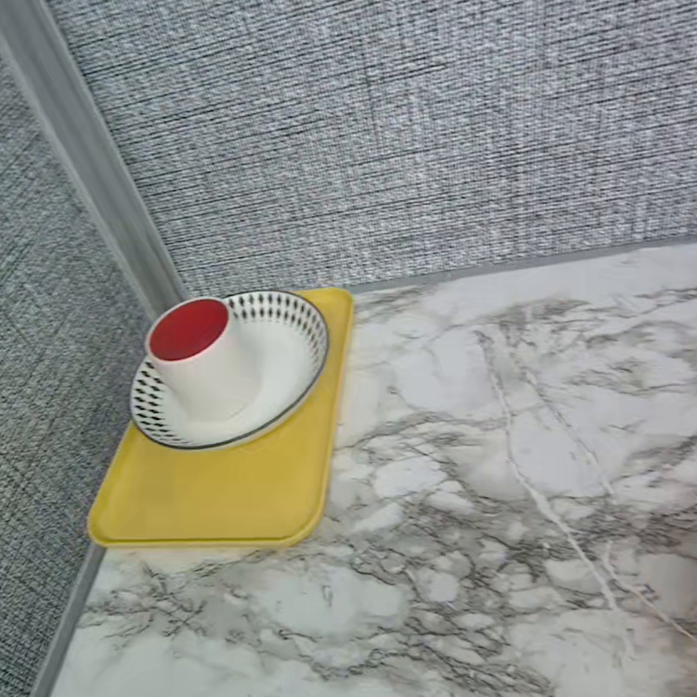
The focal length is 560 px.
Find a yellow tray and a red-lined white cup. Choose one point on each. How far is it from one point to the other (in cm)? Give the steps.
Yellow tray: pixel (242, 496), depth ≈ 47.1 cm
Red-lined white cup: pixel (198, 351), depth ≈ 48.2 cm
Difference across the image ≈ 12.3 cm
Depth difference = 48.2 - 47.1 = 1.1 cm
Distance = √(difference across the image² + depth difference²) = √(12.3² + 1.1²) = 12.3 cm
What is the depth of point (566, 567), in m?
0.370
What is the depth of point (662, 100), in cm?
48.9
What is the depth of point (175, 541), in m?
0.451
